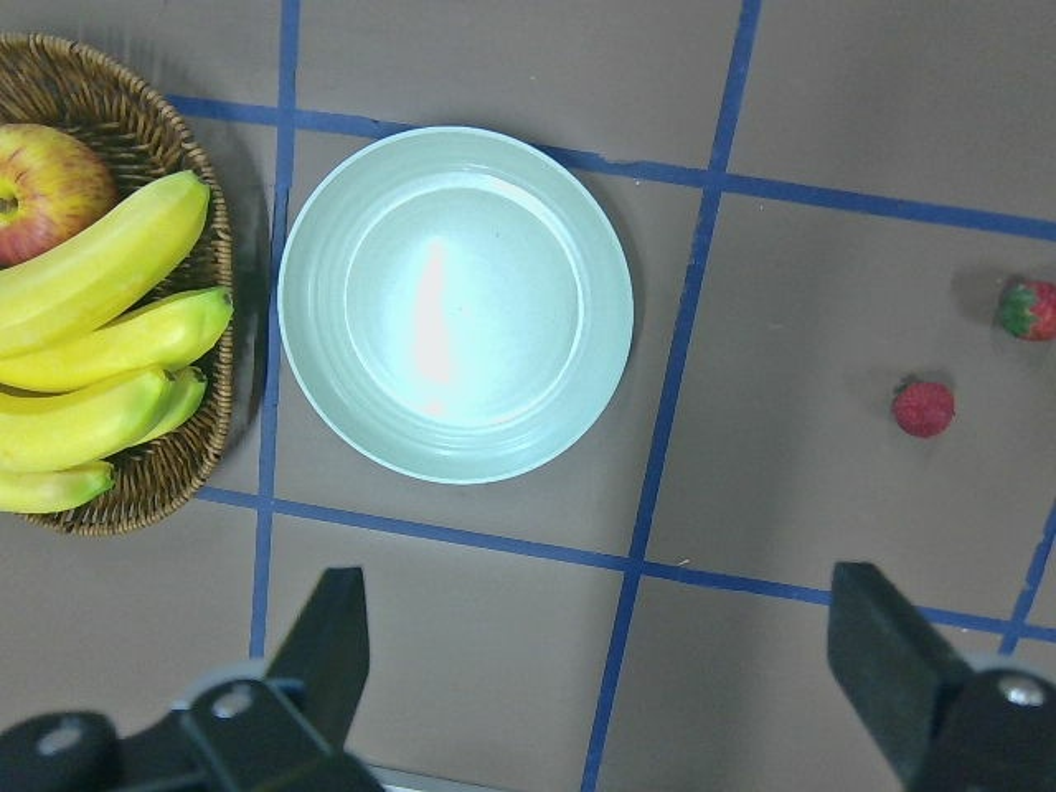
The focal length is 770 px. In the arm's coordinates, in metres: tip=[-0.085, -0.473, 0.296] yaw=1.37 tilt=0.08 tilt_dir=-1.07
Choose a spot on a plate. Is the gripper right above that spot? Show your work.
Plate: pixel (456, 304)
Going straight down, the gripper lands at: (601, 335)
Error right in the picture ≈ -0.083 m
Error up in the picture ≈ 0.016 m
Picture right, in the arm's axes = (cos(yaw), sin(yaw)) = (cos(1.37), sin(1.37)) = (0.199, 0.980)
Picture up, in the arm's axes = (-sin(yaw), cos(yaw)) = (-0.980, 0.199)
Move = error right × picture right + error up × picture up = -0.083 × (0.199, 0.980) + 0.016 × (-0.980, 0.199) = (-0.032, -0.078) m
Goal = tip + move = (-0.085, -0.473) + (-0.032, -0.078) = (-0.117, -0.551) m
Distance to move = √((-0.032)² + (-0.078)²) = 0.084 m
Lined up (within 0.02 m)? 0.084 ≥ 0.02, so no
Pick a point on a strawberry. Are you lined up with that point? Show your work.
Strawberry: pixel (921, 405)
Going straight down, the gripper lands at: (601, 335)
Error right in the picture ≈ 0.174 m
Error up in the picture ≈ -0.038 m
Picture right, in the arm's axes = (cos(yaw), sin(yaw)) = (cos(1.37), sin(1.37)) = (0.199, 0.980)
Picture up, in the arm's axes = (-sin(yaw), cos(yaw)) = (-0.980, 0.199)
Move = error right × picture right + error up × picture up = 0.174 × (0.199, 0.980) + (-0.038) × (-0.980, 0.199) = (0.072, 0.163) m
Goal = tip + move = (-0.085, -0.473) + (0.072, 0.163) = (-0.013, -0.310) m
Distance to move = √(0.072² + 0.163²) = 0.178 m
Lined up (within 0.02 m)? 0.178 ≥ 0.02, so no
